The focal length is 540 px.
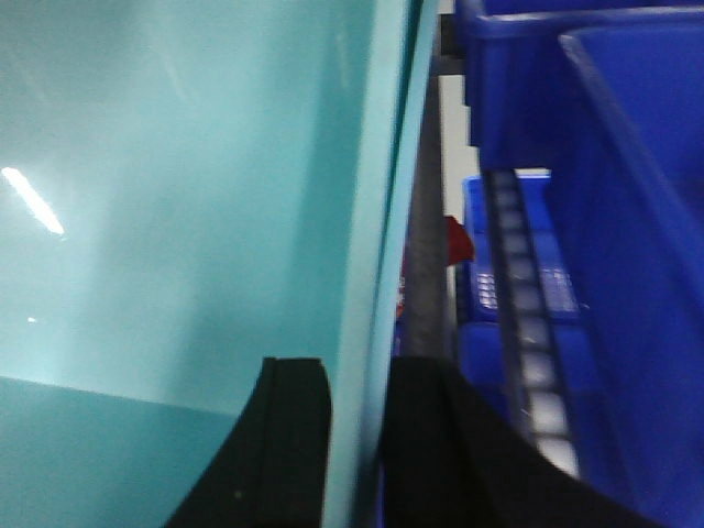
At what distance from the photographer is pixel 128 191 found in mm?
223

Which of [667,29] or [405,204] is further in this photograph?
[667,29]

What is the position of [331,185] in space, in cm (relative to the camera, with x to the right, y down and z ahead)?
(-0.9, -2.8, 24.6)

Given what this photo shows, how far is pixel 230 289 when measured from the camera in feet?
0.780

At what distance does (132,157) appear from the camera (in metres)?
0.223

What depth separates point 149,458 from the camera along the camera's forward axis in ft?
0.762

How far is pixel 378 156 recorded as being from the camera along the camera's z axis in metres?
0.142

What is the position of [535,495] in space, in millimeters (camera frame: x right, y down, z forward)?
(23, 32, 69)

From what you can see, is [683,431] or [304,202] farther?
[683,431]

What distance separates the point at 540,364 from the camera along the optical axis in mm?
444

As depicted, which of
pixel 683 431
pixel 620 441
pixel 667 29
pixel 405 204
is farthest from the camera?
pixel 667 29

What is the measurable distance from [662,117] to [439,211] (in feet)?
0.791

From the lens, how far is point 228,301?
9.35 inches

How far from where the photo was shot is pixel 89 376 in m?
0.232

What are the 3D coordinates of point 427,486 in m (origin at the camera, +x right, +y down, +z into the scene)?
(0.012, 0.037, 0.083)

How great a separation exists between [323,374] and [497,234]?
493 millimetres

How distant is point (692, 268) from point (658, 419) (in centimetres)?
11.1

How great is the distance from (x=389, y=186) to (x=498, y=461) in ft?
0.263

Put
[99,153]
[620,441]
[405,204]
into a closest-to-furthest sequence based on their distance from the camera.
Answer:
[405,204] → [99,153] → [620,441]

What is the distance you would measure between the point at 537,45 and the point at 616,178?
18.9 centimetres

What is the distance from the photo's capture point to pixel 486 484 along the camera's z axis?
0.072 meters

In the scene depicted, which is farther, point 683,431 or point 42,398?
point 683,431

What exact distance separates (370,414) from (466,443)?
22 millimetres
